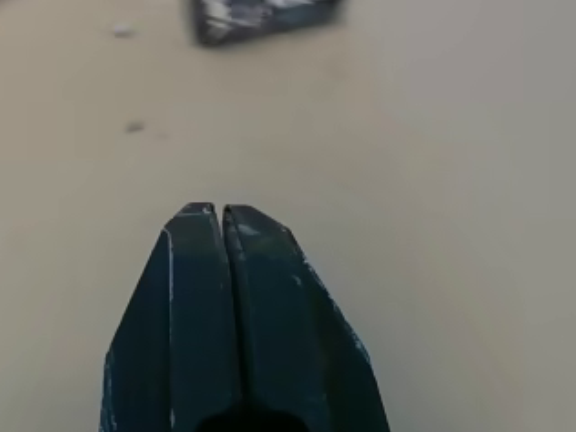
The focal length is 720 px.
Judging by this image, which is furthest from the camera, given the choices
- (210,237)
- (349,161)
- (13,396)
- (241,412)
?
(349,161)

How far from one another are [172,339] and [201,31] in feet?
0.43

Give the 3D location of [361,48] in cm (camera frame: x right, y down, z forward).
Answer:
(2.1, -4.9, 21.6)

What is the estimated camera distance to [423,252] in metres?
0.21

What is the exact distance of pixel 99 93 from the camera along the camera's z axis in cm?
18.9

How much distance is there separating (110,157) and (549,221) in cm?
12.9

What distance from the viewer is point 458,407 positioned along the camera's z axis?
0.677 feet

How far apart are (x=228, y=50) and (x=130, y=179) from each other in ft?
0.16

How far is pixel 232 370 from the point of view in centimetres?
8.5

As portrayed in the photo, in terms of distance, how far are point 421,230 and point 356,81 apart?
4.7cm

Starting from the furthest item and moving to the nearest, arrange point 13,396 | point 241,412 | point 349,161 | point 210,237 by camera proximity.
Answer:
point 349,161
point 13,396
point 210,237
point 241,412

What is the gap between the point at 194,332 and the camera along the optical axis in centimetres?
8.9

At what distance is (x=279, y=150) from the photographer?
0.20 meters

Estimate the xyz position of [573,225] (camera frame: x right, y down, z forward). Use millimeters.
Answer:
(82, 2, 227)

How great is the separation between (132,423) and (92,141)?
119mm

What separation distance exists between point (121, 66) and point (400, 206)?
0.09 metres

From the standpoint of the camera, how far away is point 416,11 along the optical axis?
22.3 cm

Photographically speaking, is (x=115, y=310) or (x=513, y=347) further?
(x=513, y=347)

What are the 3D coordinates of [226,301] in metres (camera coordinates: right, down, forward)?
(-0.008, 0.011, 0.094)

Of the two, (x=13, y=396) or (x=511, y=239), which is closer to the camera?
(x=13, y=396)

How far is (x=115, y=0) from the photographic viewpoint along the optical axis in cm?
19.5

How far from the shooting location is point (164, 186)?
0.19 m

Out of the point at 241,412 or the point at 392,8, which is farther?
the point at 392,8
